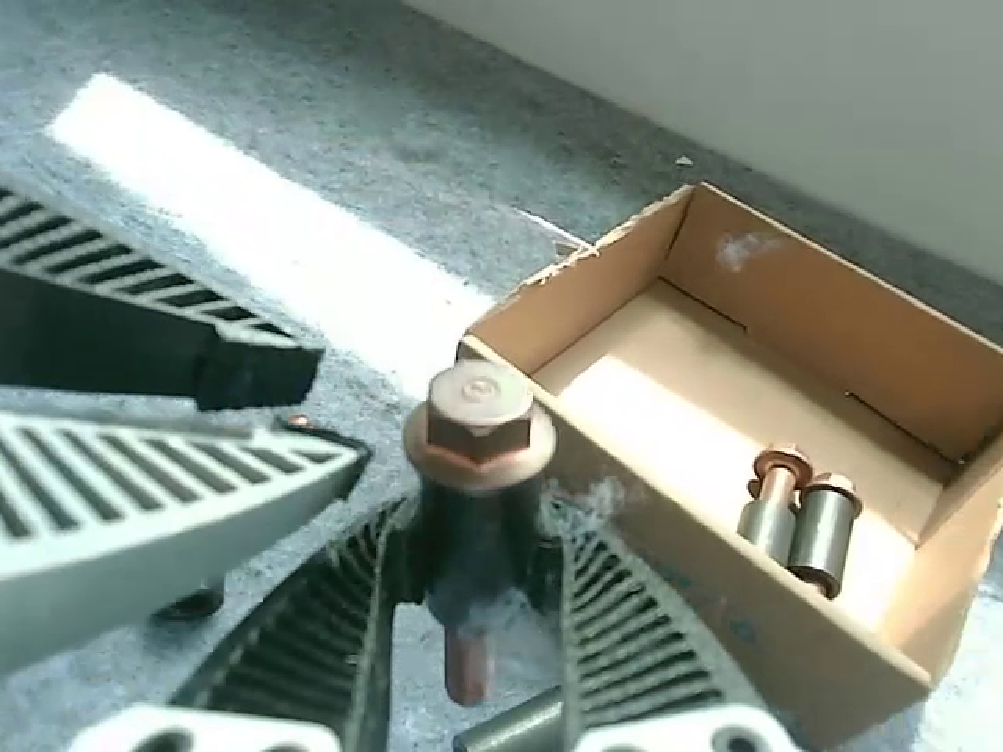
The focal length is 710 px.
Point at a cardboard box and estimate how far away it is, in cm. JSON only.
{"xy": [698, 337], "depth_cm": 31.6}
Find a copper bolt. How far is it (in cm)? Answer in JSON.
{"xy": [467, 657], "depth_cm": 12.1}
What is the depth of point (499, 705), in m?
0.194
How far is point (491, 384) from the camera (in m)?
0.095
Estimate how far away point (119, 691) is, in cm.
17.9
